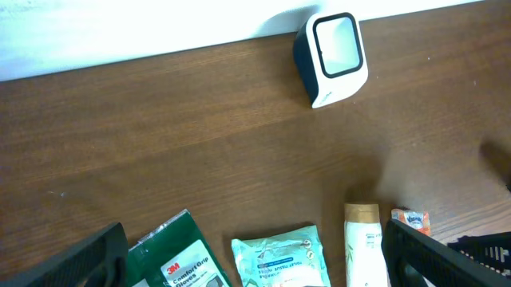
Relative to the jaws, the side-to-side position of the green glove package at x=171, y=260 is 4.3 in to the left.
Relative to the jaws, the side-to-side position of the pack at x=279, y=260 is 1.2 in to the right.
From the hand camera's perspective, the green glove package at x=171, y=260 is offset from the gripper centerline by 8.3 in down.
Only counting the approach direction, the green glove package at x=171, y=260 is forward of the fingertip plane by 6.4 in.
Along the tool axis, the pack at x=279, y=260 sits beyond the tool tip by 6.6 in.
